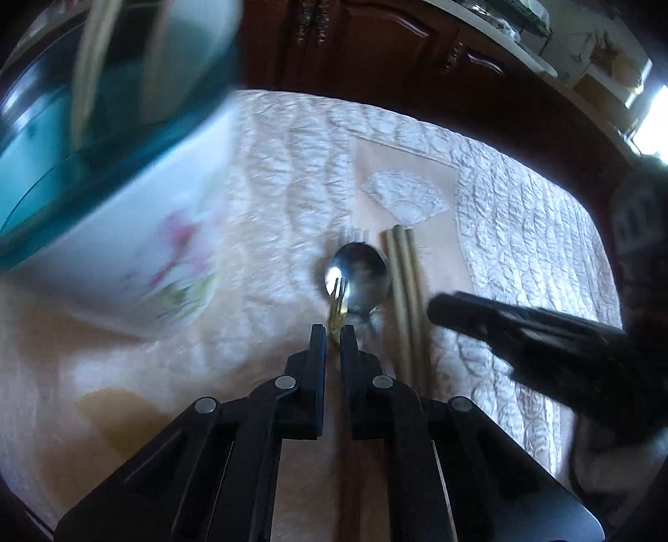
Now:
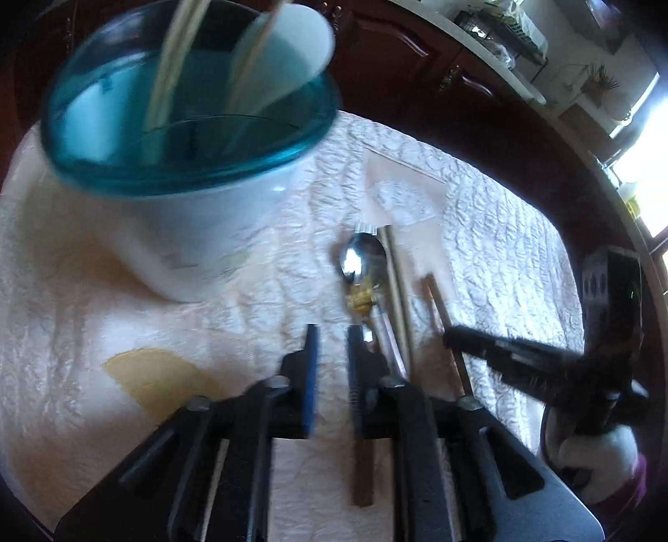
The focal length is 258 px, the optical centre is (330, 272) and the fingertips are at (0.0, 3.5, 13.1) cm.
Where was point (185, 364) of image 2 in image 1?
[149, 405]
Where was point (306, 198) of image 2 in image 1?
[282, 205]
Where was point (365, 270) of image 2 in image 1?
[354, 290]
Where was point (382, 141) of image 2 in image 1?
[372, 124]
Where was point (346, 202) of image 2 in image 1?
[332, 204]
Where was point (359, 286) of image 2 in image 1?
[346, 312]
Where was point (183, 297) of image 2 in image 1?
[148, 334]
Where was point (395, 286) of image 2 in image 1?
[402, 305]
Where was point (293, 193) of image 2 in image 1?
[267, 201]
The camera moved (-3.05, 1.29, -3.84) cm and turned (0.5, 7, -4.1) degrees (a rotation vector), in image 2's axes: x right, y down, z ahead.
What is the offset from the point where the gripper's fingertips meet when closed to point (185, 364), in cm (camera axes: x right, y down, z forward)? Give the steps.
In image 1: (149, 405)
Lens distortion: too large to triangulate
Estimated depth ≈ 12.2 cm
Right of the camera ≈ -8.1 cm
Down from the camera ≈ 5.1 cm
From the fingertips = (right, down, depth) - fingertips = (-8.1, 5.1, 12.2) - (0.0, 3.5, 13.1) = (-8.1, 1.6, -0.9) cm
Between the fingers? no
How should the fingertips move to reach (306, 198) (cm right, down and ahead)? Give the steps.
In image 1: (282, 205)
Lens distortion: small
Corrected for the turn = (282, 205) rotated by (-0.5, -7, 4.1) degrees = (254, 201)
Shift in x = 254 - 306 = -52 px
Pixels from centre = 254 - 330 = -76 px
Depth = (focal length * move right - pixels from centre * move ahead) / shift = (258 * (-3.05) - (-76) * (-3.84)) / (-52) = (-786.9 - 291.84) / (-52) = -1078.74 / (-52) = 20.7 cm
Right of the camera ≈ -2.0 cm
Down from the camera ≈ -6.2 cm
From the fingertips = (right, down, depth) - fingertips = (-2.0, -6.2, 20.7) - (0.0, 3.5, 13.1) = (-2.0, -9.7, 7.6) cm
Between the fingers? no
